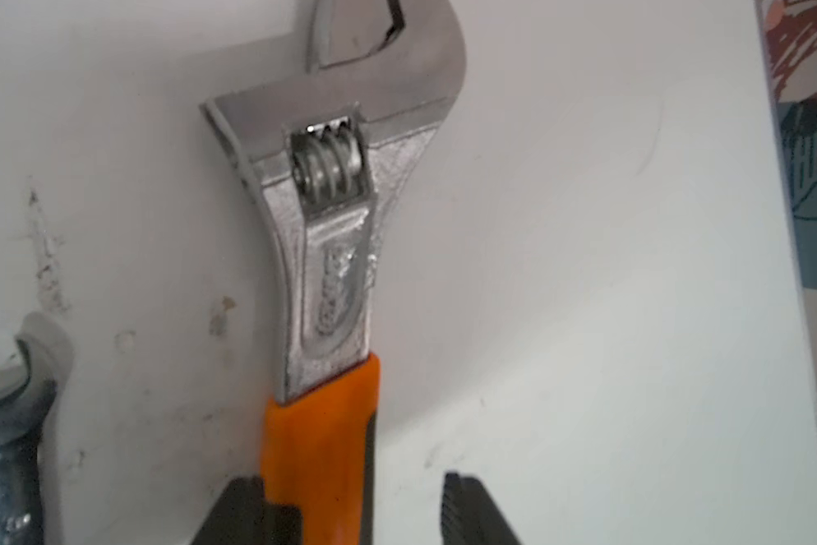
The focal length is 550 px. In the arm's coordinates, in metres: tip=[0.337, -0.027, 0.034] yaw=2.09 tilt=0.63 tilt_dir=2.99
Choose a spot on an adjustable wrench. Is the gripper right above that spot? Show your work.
Adjustable wrench: at (330, 292)
Spot straight below the gripper: (342, 498)
Gap right in the image ≈ -0.002 m
Gap up in the image ≈ 0.035 m
Image right, in the arm's axes = (cos(yaw), sin(yaw)) = (cos(2.09), sin(2.09)) = (-0.496, 0.868)
Image up, in the arm's axes = (-sin(yaw), cos(yaw)) = (-0.868, -0.496)
Move = gap right · image right + gap up · image up = -0.002 · (-0.496, 0.868) + 0.035 · (-0.868, -0.496) = (-0.029, -0.019) m
Goal = tip + move = (0.337, -0.027) + (-0.029, -0.019) = (0.308, -0.046) m
Distance to move = √((-0.029)² + (-0.019)²) = 0.035 m
Lined up (within 0.02 m)? 0.035 ≥ 0.02, so no
